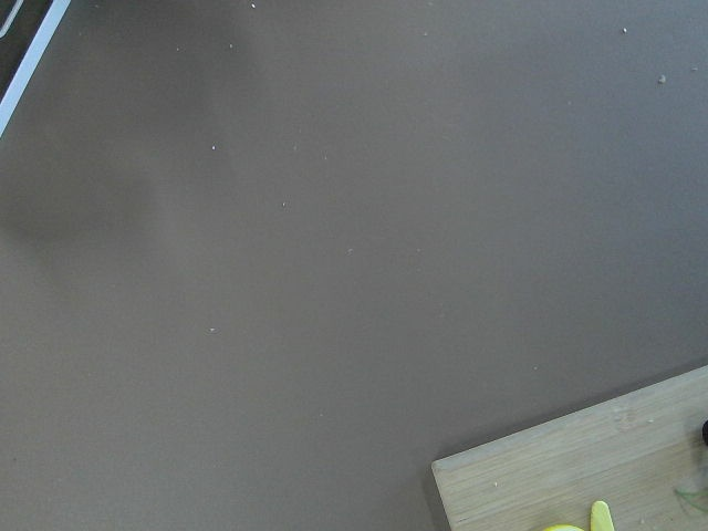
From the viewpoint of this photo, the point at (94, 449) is 14.4 in away.
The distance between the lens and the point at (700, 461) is 14.8 in.
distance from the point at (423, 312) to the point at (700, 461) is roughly 9.1 in
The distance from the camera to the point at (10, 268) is 14.5 in.
